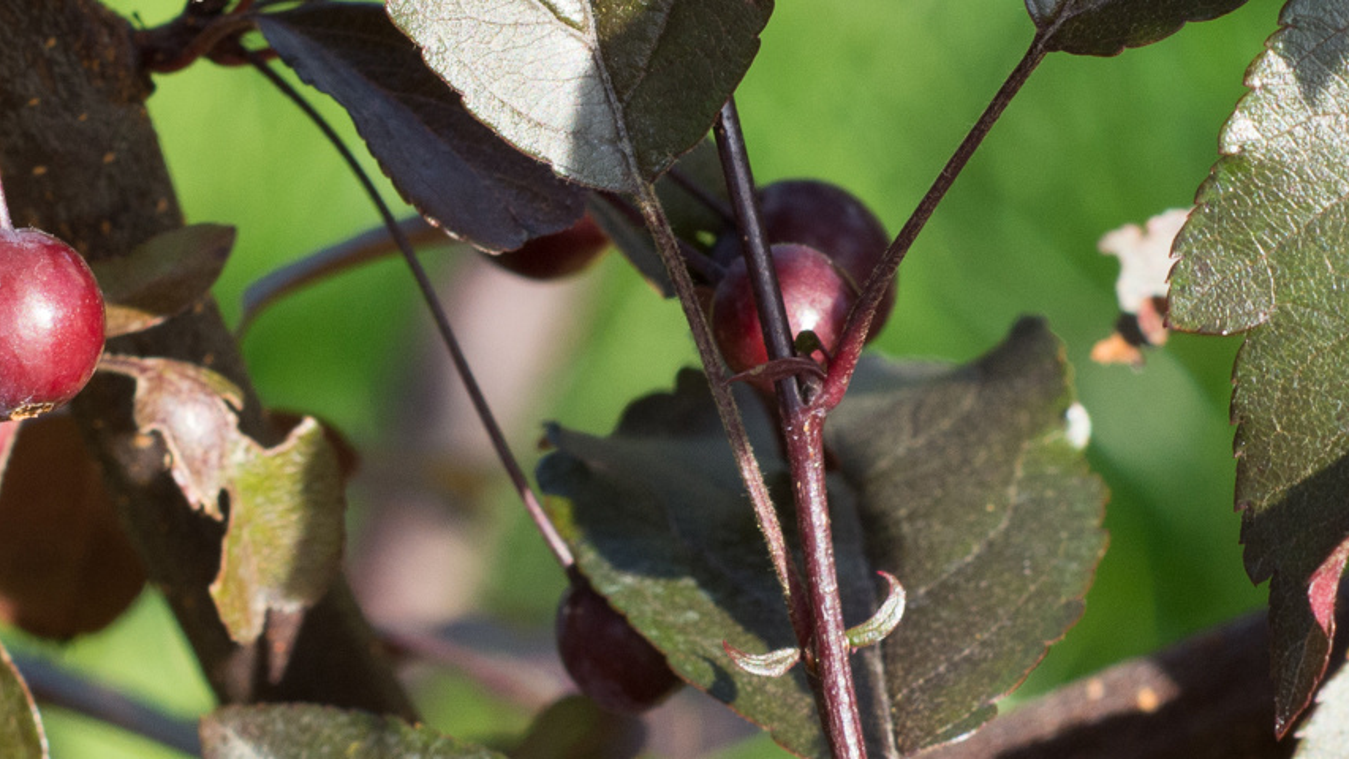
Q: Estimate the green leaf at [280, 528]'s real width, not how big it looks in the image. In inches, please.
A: 0.4 inches.
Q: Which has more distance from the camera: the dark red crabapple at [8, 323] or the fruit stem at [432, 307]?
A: The fruit stem.
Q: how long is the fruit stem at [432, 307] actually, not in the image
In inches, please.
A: 2.1 inches.
